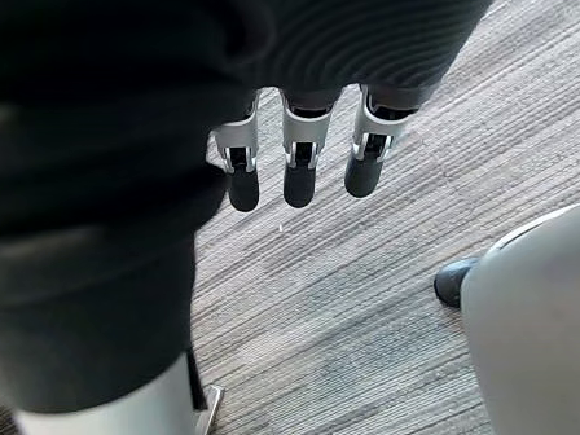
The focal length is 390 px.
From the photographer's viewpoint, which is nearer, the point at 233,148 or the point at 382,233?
the point at 233,148

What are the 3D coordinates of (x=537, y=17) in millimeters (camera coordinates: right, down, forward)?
(338, -273, 555)

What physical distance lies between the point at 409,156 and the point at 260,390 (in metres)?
0.424

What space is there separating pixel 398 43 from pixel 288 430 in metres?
0.624

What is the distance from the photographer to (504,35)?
1.860 feet

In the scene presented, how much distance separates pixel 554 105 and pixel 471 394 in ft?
1.279

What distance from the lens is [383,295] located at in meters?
0.565

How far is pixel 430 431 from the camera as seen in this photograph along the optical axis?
519 millimetres

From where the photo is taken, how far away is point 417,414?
52.7cm

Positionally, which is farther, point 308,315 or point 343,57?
point 308,315

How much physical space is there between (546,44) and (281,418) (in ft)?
2.127

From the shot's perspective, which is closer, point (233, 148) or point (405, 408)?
point (233, 148)

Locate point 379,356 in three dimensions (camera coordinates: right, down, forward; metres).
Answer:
(0.125, 0.196, 0.554)

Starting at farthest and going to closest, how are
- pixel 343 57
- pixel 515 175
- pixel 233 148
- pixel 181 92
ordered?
pixel 515 175 > pixel 233 148 > pixel 343 57 > pixel 181 92

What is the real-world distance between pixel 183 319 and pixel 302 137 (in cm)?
10.0

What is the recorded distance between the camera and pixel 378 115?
125 mm

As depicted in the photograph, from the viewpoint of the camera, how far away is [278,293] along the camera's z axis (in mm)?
624

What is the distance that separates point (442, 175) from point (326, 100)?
49.0 cm

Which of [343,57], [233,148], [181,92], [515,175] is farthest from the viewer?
[515,175]

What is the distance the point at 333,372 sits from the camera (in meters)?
0.574

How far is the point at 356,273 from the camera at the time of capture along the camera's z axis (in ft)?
1.912

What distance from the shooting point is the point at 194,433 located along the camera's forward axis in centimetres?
7.5

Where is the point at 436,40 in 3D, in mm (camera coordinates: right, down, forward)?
(27, -33, 75)
